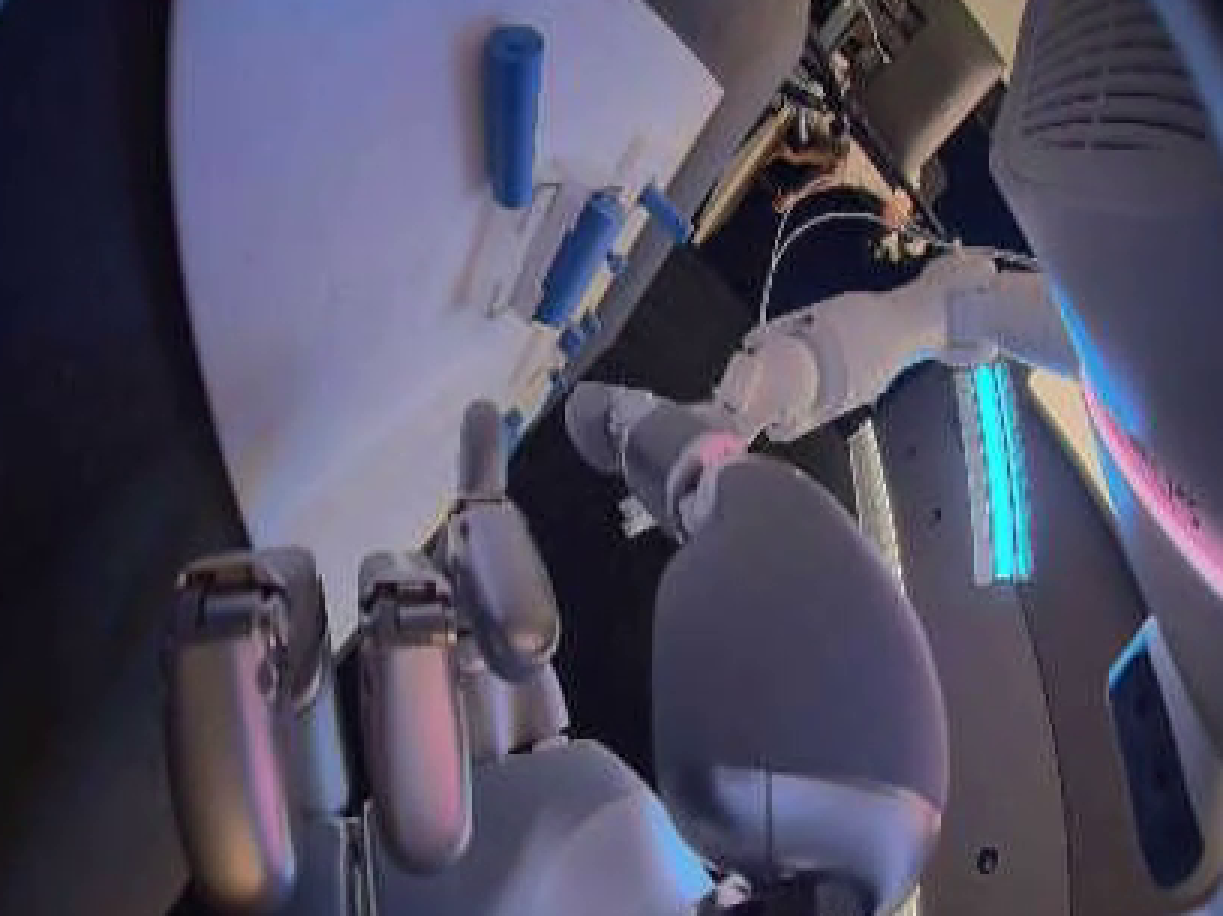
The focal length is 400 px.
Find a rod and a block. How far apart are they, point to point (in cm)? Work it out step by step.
Rod: at (512, 109), depth ~ 8.6 cm
Block: at (581, 256), depth ~ 17.0 cm
Offset in the image plane ~ 2.2 cm
Depth offset = 17.0 - 8.6 = 8.4 cm
Distance = sqrt(offset in the image plane**2 + depth offset**2) = sqrt(2.2**2 + 8.4**2) = 8.7 cm
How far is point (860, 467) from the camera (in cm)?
205.7
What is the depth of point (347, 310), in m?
0.102
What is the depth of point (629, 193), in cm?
23.7
